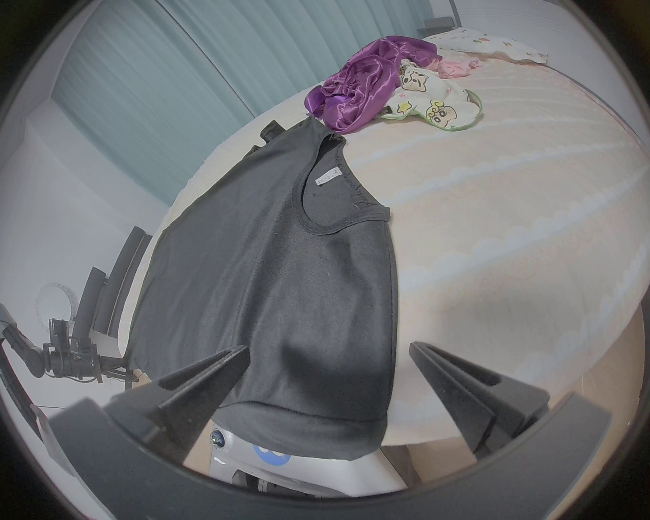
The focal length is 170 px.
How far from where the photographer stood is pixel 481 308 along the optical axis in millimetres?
78

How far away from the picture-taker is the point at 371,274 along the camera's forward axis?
11.5cm

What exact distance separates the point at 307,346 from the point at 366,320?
0.139ft

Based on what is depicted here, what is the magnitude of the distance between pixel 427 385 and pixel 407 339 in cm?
2.9

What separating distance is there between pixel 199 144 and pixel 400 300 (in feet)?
6.865

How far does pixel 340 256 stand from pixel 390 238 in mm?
40

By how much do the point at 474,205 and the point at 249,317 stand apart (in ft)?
0.671

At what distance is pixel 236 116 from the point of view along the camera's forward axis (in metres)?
1.146

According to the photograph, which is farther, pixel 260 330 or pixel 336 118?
pixel 336 118

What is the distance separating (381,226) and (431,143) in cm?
13.2

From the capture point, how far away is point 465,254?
9.6 cm

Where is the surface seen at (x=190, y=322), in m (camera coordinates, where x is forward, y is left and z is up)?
(0.180, 0.167, -0.077)

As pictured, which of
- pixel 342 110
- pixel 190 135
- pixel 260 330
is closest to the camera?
pixel 260 330

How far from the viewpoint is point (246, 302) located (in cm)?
14.7

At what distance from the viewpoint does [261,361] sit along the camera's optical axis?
0.116 meters

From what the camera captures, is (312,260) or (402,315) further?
(312,260)

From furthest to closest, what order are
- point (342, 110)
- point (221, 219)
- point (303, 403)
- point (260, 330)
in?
point (221, 219) > point (342, 110) > point (260, 330) > point (303, 403)

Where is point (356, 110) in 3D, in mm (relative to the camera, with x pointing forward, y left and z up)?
(208, -48, 221)

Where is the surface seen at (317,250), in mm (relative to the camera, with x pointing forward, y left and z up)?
(145, 6, 9)

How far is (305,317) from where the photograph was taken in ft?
0.395

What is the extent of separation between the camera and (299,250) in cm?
15.5

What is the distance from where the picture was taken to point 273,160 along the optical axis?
0.283m

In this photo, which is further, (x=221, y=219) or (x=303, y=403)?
(x=221, y=219)
